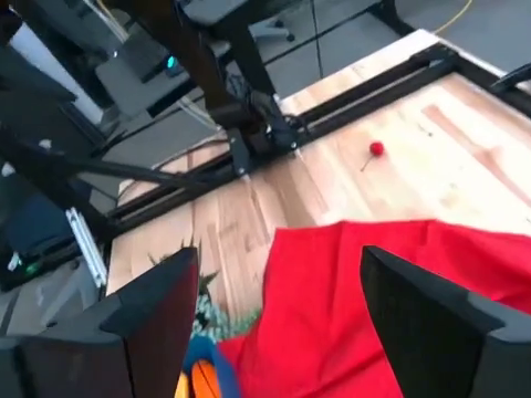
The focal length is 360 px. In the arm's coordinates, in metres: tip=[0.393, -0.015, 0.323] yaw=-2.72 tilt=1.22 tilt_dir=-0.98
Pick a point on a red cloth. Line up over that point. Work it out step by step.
Red cloth: at (308, 354)
Where the gripper would land: below the picture
Offset right in the picture ≈ -0.087 m
Offset up in the picture ≈ 0.117 m
Picture right, in the arm's axes = (cos(yaw), sin(yaw)) = (cos(-2.72), sin(-2.72)) = (-0.912, -0.409)
Picture up, in the arm's axes = (-sin(yaw), cos(yaw)) = (0.409, -0.912)
Move = offset right · picture right + offset up · picture up = -0.087 · (-0.912, -0.409) + 0.117 · (0.409, -0.912) = (0.127, -0.071) m
New position = tip + move = (0.393, -0.015) + (0.127, -0.071) = (0.520, -0.086) m
Distance to move = √(0.127² + (-0.071)²) = 0.145 m
Lined up already (within 0.02 m)? 0.145 ≥ 0.02, so no
